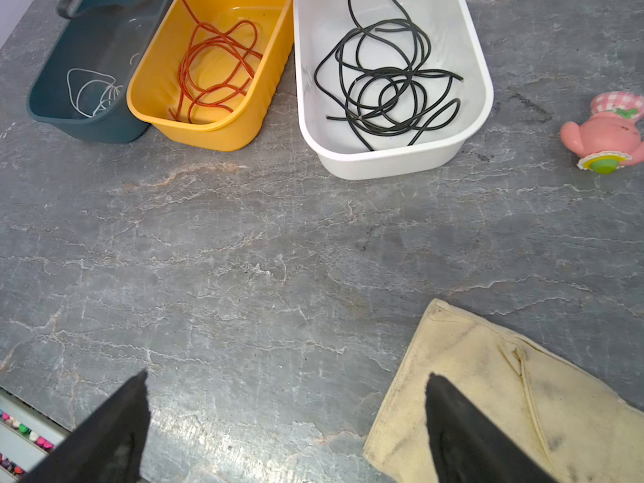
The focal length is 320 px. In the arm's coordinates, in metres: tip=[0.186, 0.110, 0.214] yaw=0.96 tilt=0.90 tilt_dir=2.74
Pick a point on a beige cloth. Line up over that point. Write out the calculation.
Beige cloth: pixel (565, 407)
Going straight down, the gripper lands at: (341, 370)
Gap right in the picture ~ 0.154 m
Gap up in the picture ~ -0.021 m
Picture right, in the arm's axes = (cos(yaw), sin(yaw)) = (cos(0.96), sin(0.96)) = (0.574, 0.819)
Picture up, in the arm's axes = (-sin(yaw), cos(yaw)) = (-0.819, 0.574)
Move = gap right * picture right + gap up * picture up = 0.154 * (0.574, 0.819) + (-0.021) * (-0.819, 0.574) = (0.106, 0.114) m
Goal = tip + move = (0.186, 0.110) + (0.106, 0.114) = (0.292, 0.224) m
Length of the move = sqrt(0.106**2 + 0.114**2) = 0.156 m
Already lined up (within 0.02 m)? 0.156 >= 0.02, so no
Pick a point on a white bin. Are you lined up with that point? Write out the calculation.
White bin: pixel (382, 162)
Going straight down, the gripper lands at: (341, 370)
Gap right in the picture ~ 0.051 m
Gap up in the picture ~ 0.157 m
Picture right, in the arm's axes = (cos(yaw), sin(yaw)) = (cos(0.96), sin(0.96)) = (0.574, 0.819)
Picture up, in the arm's axes = (-sin(yaw), cos(yaw)) = (-0.819, 0.574)
Move = gap right * picture right + gap up * picture up = 0.051 * (0.574, 0.819) + 0.157 * (-0.819, 0.574) = (-0.099, 0.132) m
Goal = tip + move = (0.186, 0.110) + (-0.099, 0.132) = (0.087, 0.242) m
Length of the move = sqrt((-0.099)**2 + 0.132**2) = 0.165 m
Lined up (within 0.02 m)? 0.165 >= 0.02, so no
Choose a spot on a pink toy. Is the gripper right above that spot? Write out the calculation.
Pink toy: pixel (604, 132)
Going straight down, the gripper lands at: (341, 370)
Gap right in the picture ~ 0.226 m
Gap up in the picture ~ 0.163 m
Picture right, in the arm's axes = (cos(yaw), sin(yaw)) = (cos(0.96), sin(0.96)) = (0.574, 0.819)
Picture up, in the arm's axes = (-sin(yaw), cos(yaw)) = (-0.819, 0.574)
Move = gap right * picture right + gap up * picture up = 0.226 * (0.574, 0.819) + 0.163 * (-0.819, 0.574) = (-0.004, 0.279) m
Goal = tip + move = (0.186, 0.110) + (-0.004, 0.279) = (0.182, 0.389) m
Length of the move = sqrt((-0.004)**2 + 0.279**2) = 0.279 m
Lined up (within 0.02 m)? 0.279 >= 0.02, so no
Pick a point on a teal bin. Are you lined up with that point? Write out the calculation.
Teal bin: pixel (100, 127)
Going straight down, the gripper lands at: (341, 370)
Gap right in the picture ~ -0.268 m
Gap up in the picture ~ 0.254 m
Picture right, in the arm's axes = (cos(yaw), sin(yaw)) = (cos(0.96), sin(0.96)) = (0.574, 0.819)
Picture up, in the arm's axes = (-sin(yaw), cos(yaw)) = (-0.819, 0.574)
Move = gap right * picture right + gap up * picture up = -0.268 * (0.574, 0.819) + 0.254 * (-0.819, 0.574) = (-0.362, -0.074) m
Goal = tip + move = (0.186, 0.110) + (-0.362, -0.074) = (-0.176, 0.036) m
Length of the move = sqrt((-0.362)**2 + (-0.074)**2) = 0.369 m
Lined up (within 0.02 m)? 0.369 >= 0.02, so no
